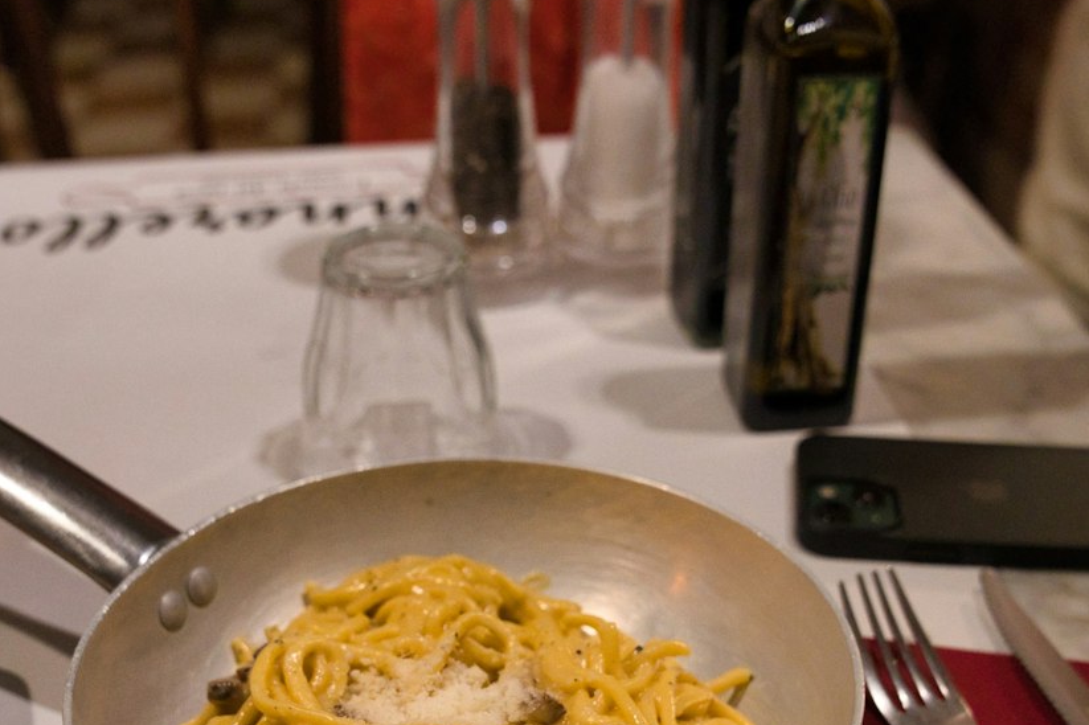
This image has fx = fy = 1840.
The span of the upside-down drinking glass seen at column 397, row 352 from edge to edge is 8.9 centimeters.
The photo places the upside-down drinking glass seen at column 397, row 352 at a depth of 70.0 centimeters.
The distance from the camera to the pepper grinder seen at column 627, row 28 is 82.5 centimeters.
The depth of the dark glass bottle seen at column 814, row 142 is 65.9 centimeters.
